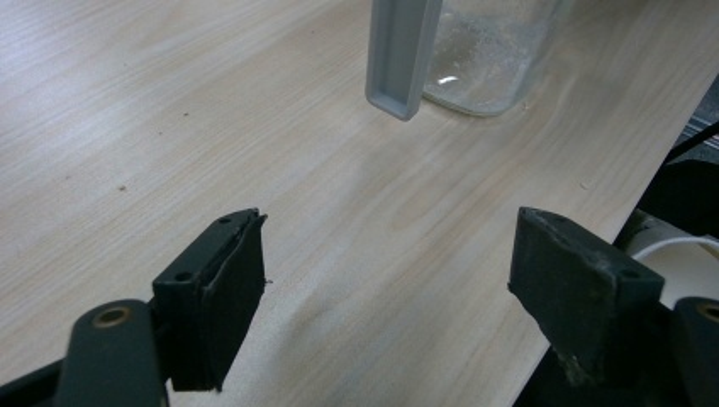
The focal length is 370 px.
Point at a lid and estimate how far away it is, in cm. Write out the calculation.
Pixel: (402, 51)
Edge pixels: (368, 55), (428, 61)
Span in pixels = sqrt((428 - 368)**2 + (61 - 55)**2) = 60 px
Physical span ~ 2.1 cm
Distance = focal length * physical span / span in pixels = 370 * 2.1 / 60 = 12.9 cm
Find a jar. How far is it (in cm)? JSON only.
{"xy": [494, 51], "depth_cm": 20.1}
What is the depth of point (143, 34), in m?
0.202
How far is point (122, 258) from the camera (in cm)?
13.4
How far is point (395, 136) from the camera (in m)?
0.168
